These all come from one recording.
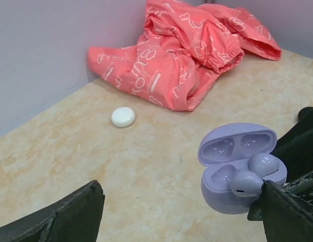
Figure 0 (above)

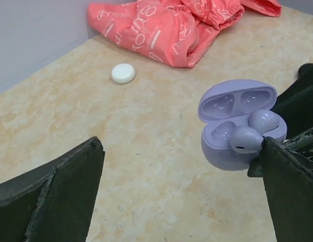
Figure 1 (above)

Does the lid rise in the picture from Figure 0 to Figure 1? Yes
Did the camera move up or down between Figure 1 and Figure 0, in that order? Up
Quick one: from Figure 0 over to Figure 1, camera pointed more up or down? Down
